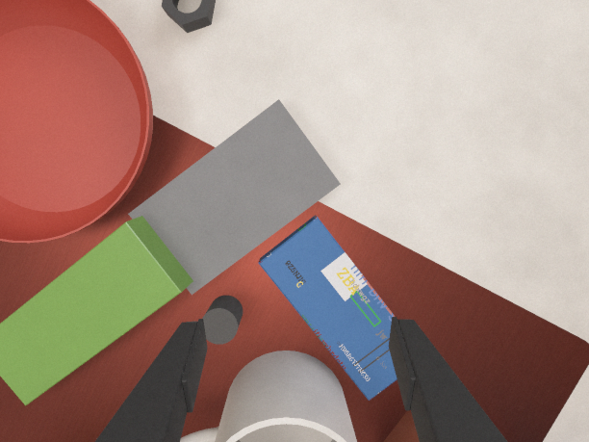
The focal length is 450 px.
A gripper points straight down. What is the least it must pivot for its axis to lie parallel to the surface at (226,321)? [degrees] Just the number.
90
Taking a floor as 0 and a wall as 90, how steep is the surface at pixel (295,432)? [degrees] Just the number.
0
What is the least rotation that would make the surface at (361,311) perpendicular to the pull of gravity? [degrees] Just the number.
0
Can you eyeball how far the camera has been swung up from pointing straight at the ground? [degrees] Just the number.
5
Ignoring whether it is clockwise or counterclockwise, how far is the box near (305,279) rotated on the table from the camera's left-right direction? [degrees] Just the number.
52
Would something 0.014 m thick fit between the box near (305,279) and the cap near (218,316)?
Yes.
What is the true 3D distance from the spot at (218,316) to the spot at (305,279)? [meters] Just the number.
0.052
